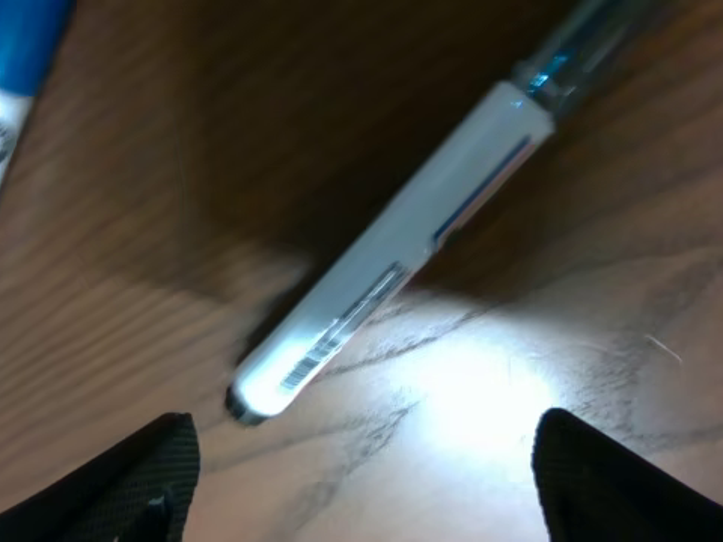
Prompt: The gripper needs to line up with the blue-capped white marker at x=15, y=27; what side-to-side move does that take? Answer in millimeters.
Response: Close to 74 millimeters to the left.

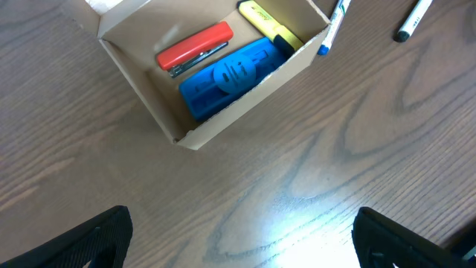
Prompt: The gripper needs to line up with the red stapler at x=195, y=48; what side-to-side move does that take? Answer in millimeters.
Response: Close to 55 millimeters to the left.

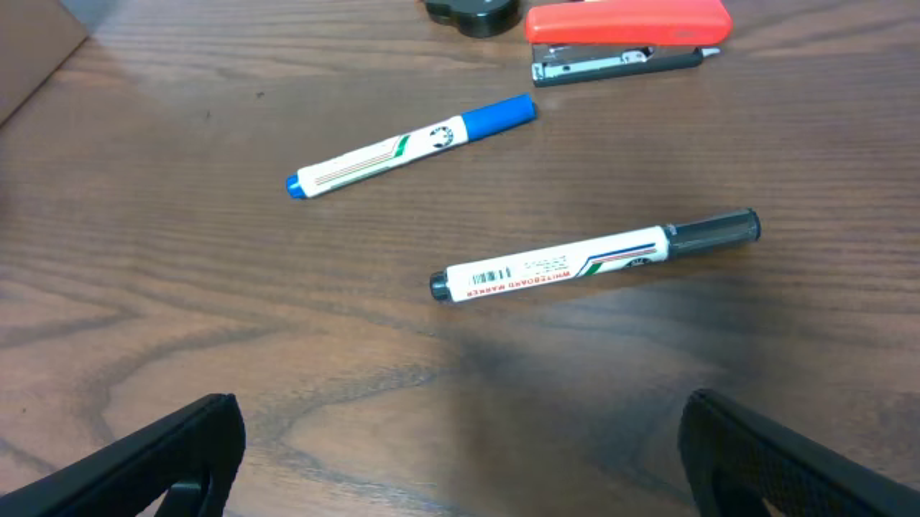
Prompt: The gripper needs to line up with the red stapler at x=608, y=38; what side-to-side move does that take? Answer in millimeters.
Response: Close to 78 millimeters to the right.

